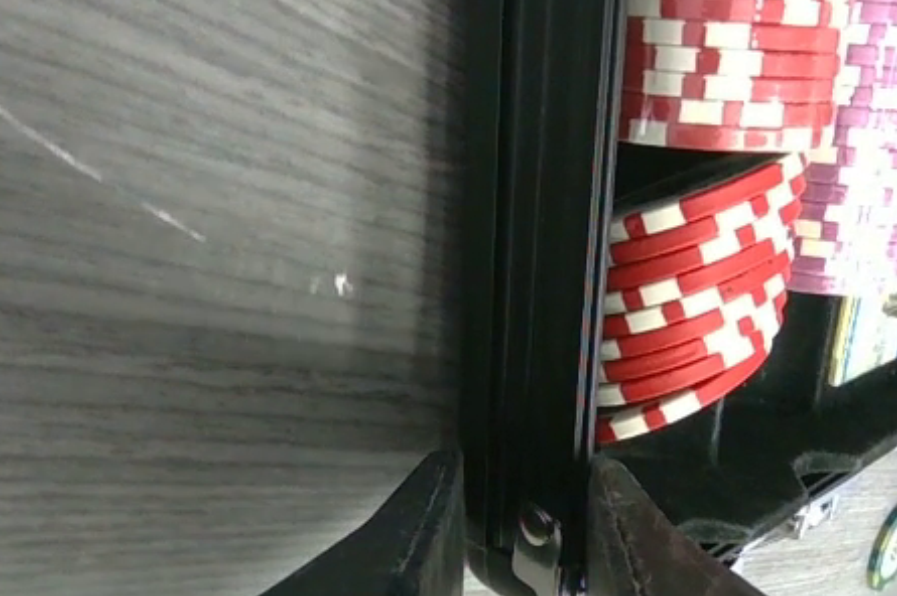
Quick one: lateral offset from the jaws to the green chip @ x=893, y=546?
right by 15.4 cm
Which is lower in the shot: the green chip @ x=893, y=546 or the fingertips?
the green chip @ x=893, y=546
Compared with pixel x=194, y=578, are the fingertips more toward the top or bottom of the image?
top
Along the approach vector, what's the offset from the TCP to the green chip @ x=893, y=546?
about 9.4 cm
